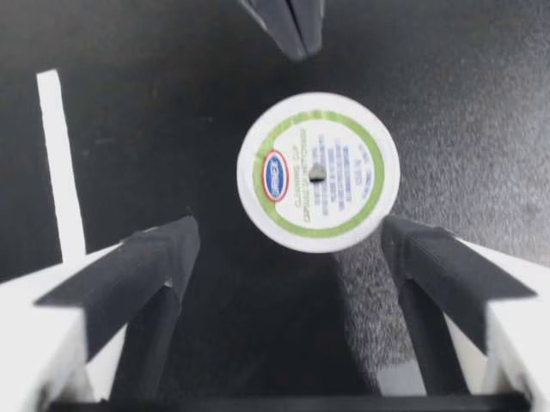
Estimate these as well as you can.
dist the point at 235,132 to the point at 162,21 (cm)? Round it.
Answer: About 6 cm apart.
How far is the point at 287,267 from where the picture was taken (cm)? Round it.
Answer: Close to 19 cm.
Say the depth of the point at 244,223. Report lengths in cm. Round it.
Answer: Maybe 20 cm.
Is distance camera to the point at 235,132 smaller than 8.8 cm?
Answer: no
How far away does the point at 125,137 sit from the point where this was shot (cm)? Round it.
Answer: I'd say 21 cm.
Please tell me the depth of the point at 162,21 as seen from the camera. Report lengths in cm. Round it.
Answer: 22 cm from the camera.
